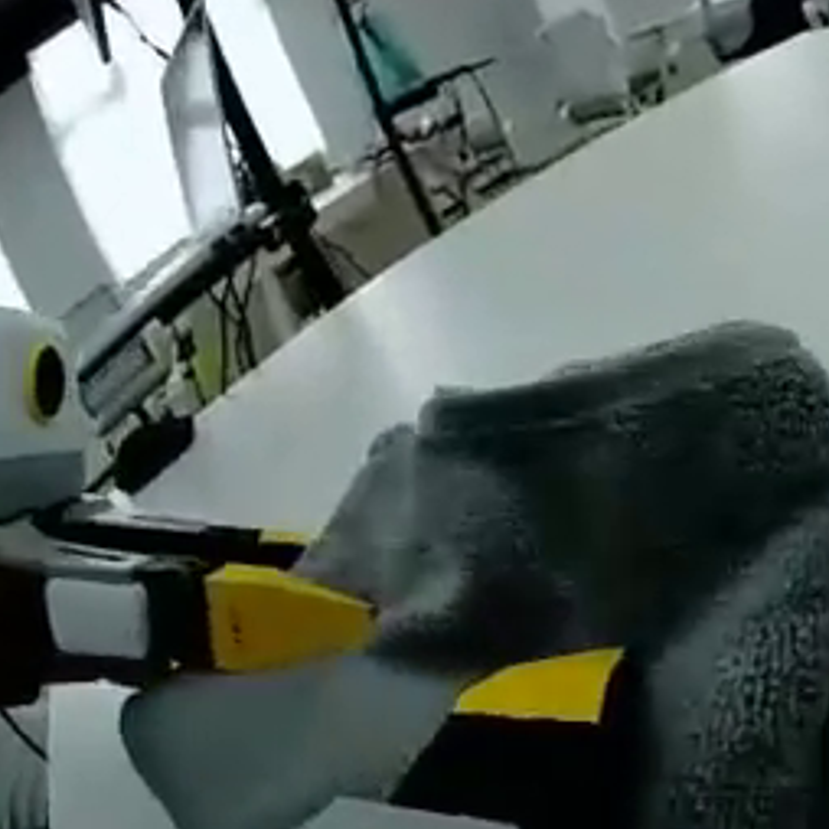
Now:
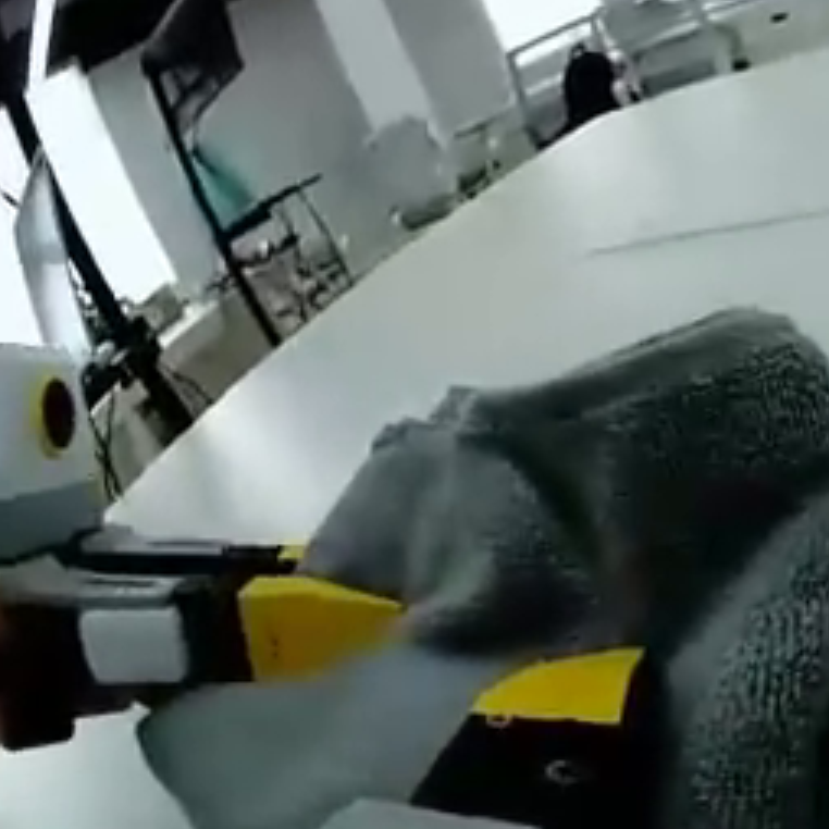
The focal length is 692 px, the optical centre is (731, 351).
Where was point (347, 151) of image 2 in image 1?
[521, 38]
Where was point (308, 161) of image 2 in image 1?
[483, 43]
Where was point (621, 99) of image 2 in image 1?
[811, 19]
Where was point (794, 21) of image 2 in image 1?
out of view
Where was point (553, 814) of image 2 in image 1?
on the gripper
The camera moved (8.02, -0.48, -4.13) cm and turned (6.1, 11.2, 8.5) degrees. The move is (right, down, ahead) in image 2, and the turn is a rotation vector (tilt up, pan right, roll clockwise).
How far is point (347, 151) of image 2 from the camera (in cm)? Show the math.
In image 1: (521, 38)
Lens distortion: too large to triangulate
Depth ≈ 437.2 cm
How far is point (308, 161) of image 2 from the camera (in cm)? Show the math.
In image 1: (483, 43)
Lens distortion: too large to triangulate
Depth ≈ 415.6 cm
